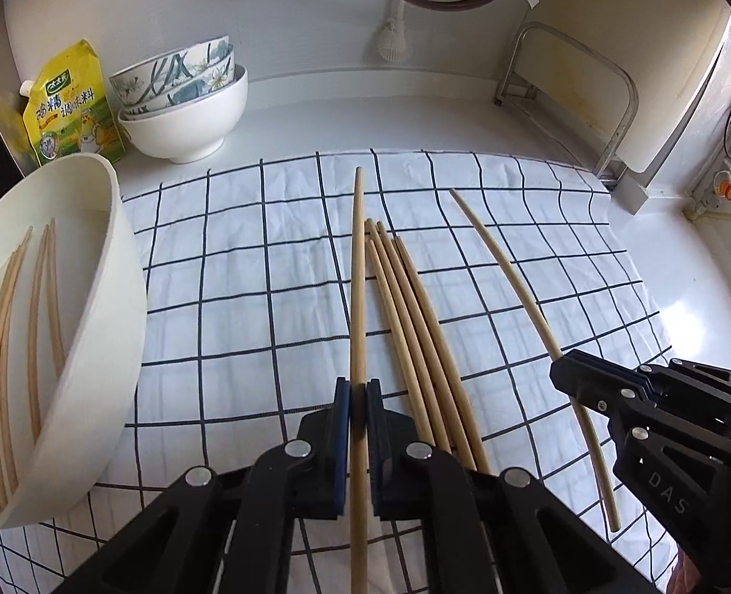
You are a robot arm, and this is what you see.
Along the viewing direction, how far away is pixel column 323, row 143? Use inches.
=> roughly 11.8 inches
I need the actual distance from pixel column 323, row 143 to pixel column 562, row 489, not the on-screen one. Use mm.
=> roughly 360 millimeters
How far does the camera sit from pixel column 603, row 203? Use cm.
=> roughly 27.8 centimeters
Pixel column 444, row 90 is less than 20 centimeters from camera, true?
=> no
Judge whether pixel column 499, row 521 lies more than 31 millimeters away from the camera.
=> yes
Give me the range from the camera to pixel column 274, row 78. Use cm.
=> roughly 31.0 centimeters
